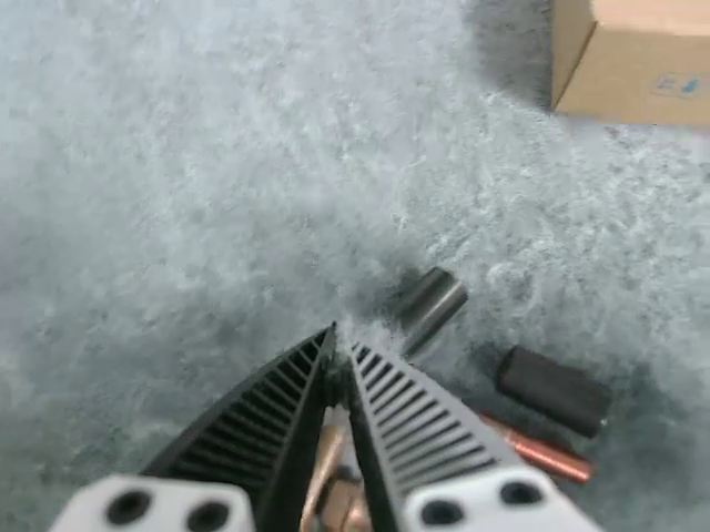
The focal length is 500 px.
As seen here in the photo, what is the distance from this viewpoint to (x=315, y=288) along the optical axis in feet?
0.635

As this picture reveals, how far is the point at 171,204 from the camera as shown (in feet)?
0.694

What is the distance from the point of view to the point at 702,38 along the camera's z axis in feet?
0.574

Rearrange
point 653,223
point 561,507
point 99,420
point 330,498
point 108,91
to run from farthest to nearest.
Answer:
1. point 108,91
2. point 653,223
3. point 99,420
4. point 330,498
5. point 561,507

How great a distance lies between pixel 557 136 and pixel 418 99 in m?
0.063

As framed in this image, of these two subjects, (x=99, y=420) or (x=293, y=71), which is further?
(x=293, y=71)

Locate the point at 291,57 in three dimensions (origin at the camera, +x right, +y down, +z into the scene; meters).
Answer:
(-0.031, -0.101, 0.245)

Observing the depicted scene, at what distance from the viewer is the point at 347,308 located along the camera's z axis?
190 mm

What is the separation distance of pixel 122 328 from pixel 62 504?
0.061m

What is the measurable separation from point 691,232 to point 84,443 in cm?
23.9

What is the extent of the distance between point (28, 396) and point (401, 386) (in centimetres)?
14.9

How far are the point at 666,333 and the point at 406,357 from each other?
0.095m

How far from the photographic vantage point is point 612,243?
0.197 m

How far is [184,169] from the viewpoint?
21.9cm

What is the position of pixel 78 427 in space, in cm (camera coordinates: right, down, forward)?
(-9.7, 5.7, 17.6)

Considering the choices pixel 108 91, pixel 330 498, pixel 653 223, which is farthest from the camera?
pixel 108 91

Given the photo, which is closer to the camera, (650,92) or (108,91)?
(650,92)

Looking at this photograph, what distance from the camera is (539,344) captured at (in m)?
0.182

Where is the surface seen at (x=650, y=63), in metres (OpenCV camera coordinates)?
(0.111, -0.076, 0.189)

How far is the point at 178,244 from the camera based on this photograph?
20.4 centimetres

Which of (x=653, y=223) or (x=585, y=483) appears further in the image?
(x=653, y=223)

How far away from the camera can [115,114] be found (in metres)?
0.234

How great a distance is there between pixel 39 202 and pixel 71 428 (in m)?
0.099
